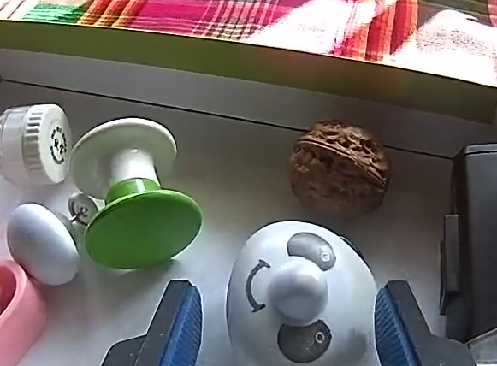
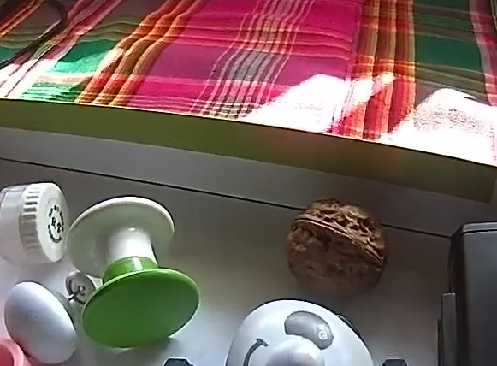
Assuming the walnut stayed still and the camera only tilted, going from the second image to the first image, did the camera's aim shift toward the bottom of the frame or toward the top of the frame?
Toward the bottom of the frame.

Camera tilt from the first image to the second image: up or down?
Up.

